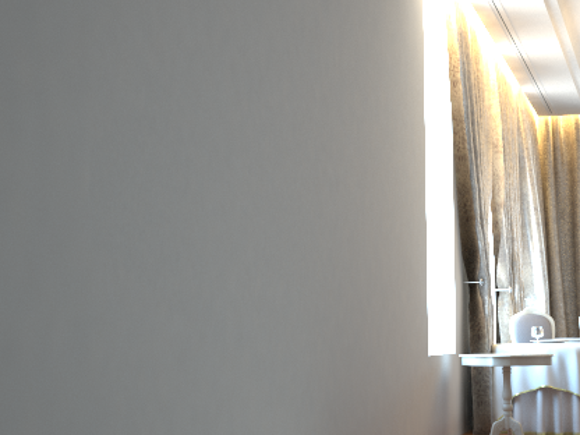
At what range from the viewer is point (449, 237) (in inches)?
456

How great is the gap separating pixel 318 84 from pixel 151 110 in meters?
2.47

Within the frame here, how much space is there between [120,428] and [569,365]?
772 cm

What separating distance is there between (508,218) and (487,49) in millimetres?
1971

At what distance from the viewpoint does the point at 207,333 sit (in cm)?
533

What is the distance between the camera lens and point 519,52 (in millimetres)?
13686

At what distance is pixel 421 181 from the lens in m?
10.1

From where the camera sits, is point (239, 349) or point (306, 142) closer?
point (239, 349)

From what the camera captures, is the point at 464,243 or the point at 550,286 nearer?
the point at 464,243

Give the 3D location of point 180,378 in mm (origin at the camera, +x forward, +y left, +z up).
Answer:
(5030, 438, -647)

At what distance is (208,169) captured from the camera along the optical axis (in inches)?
212

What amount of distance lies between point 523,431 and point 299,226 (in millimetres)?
5648

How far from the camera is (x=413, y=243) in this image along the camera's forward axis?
31.8 feet

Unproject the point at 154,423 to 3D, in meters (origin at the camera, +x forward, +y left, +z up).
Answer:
(4.76, 0.51, -0.78)

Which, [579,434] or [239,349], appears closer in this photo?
[239,349]

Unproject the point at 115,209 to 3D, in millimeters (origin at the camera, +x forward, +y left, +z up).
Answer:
(4479, 626, 29)

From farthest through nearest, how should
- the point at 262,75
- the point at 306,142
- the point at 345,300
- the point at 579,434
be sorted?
the point at 579,434 → the point at 345,300 → the point at 306,142 → the point at 262,75

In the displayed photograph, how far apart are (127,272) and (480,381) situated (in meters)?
7.63

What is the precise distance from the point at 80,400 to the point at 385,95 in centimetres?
512

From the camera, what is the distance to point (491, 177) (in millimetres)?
13014

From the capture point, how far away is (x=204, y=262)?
5316mm

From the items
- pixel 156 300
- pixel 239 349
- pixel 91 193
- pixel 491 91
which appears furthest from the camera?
pixel 491 91

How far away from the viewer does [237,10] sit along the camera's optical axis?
582cm
